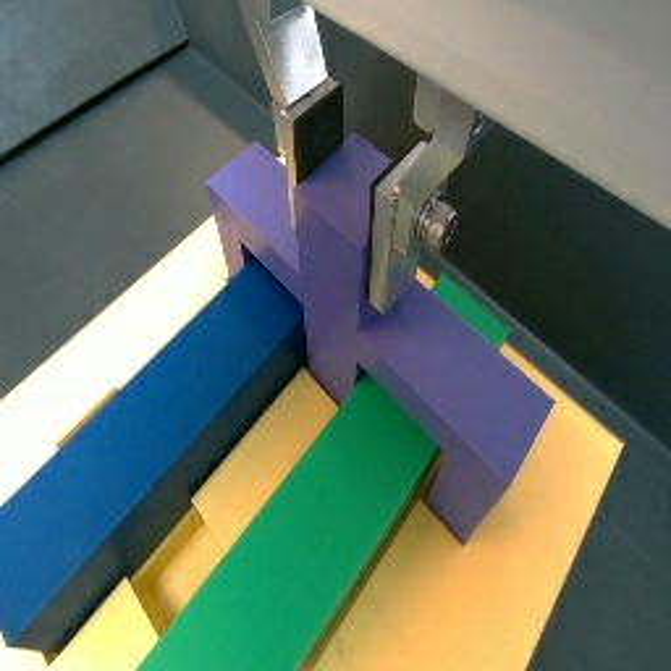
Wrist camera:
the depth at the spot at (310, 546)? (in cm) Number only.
14.5
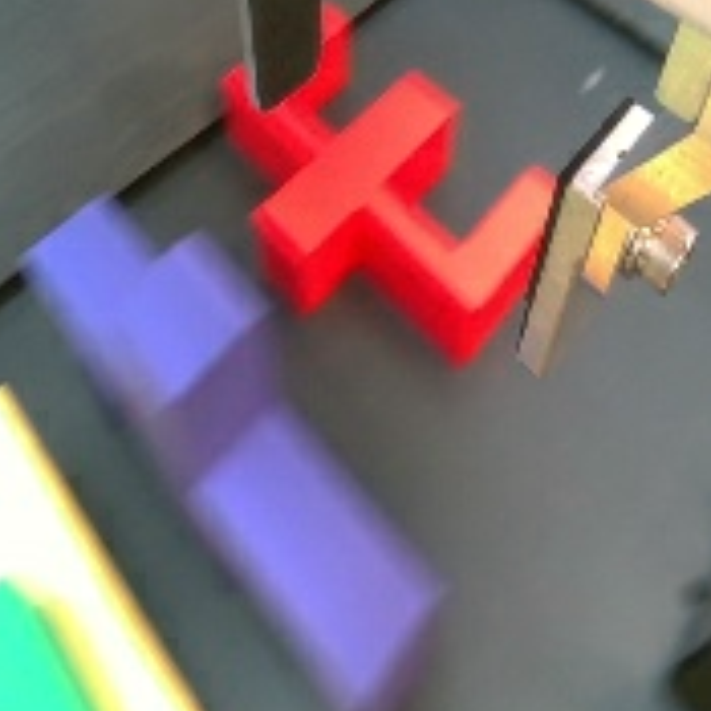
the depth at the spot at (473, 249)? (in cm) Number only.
26.4
